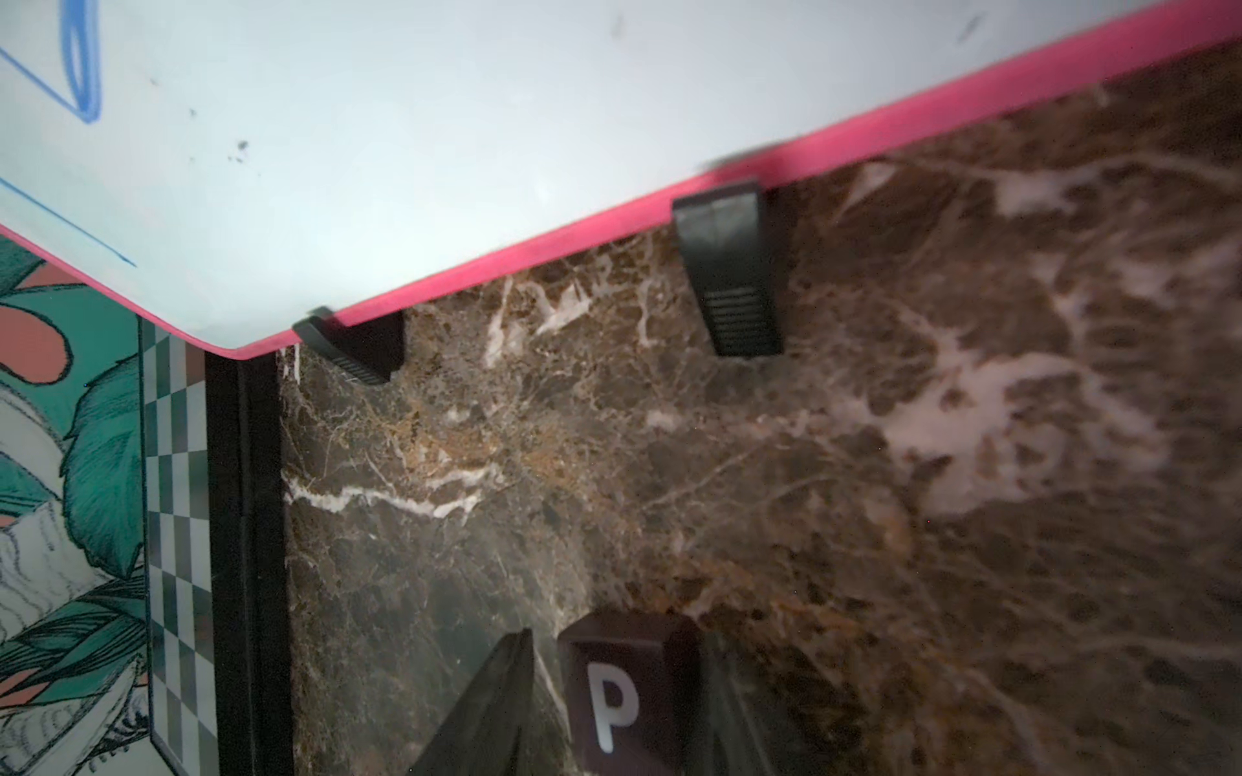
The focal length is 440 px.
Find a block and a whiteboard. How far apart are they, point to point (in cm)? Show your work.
Block: at (627, 653), depth ≈ 9.2 cm
Whiteboard: at (265, 160), depth ≈ 9.6 cm
Offset in the image plane ≈ 12.8 cm
Depth offset = 9.6 - 9.2 = 0.4 cm
Straight-line distance = √(offset in the image plane² + depth offset²) = √(12.8² + 0.4²) = 12.8 cm
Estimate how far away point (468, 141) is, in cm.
8.0
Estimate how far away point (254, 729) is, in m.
0.21
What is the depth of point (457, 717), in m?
0.07
